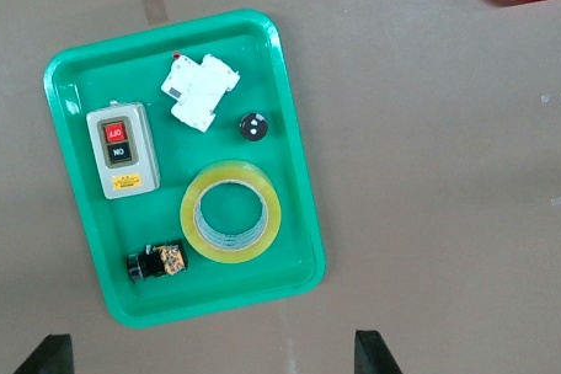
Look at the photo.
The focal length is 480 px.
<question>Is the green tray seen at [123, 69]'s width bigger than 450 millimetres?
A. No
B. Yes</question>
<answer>A.</answer>
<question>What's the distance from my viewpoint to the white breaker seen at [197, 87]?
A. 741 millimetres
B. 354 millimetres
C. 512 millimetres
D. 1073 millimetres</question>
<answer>C.</answer>
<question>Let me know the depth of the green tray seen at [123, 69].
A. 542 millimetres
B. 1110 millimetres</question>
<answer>A.</answer>
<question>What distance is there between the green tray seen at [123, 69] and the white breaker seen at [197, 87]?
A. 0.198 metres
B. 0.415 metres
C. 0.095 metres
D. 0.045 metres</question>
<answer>C.</answer>
